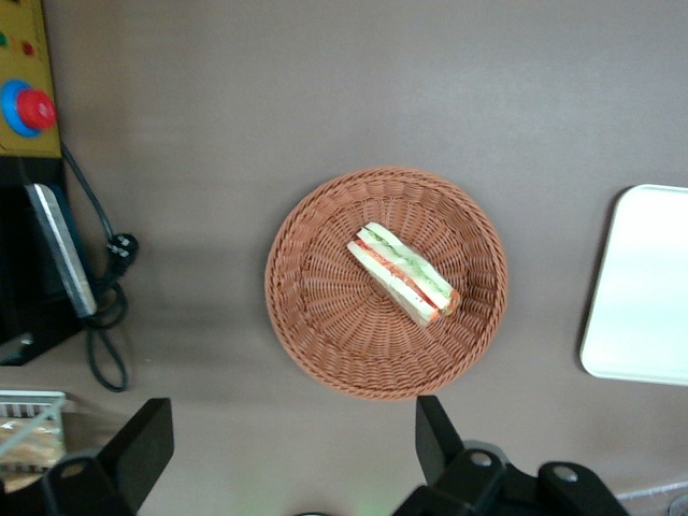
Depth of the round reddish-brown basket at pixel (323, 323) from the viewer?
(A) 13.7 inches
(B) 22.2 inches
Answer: (B) 22.2 inches
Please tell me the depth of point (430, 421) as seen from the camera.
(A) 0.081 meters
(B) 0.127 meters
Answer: (B) 0.127 meters
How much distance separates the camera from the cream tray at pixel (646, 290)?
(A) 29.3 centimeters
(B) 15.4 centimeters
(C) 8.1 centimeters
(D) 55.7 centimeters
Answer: (D) 55.7 centimeters
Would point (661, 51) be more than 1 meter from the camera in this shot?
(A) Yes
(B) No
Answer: (B) No
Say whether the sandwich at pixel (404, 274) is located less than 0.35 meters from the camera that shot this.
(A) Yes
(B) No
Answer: (B) No
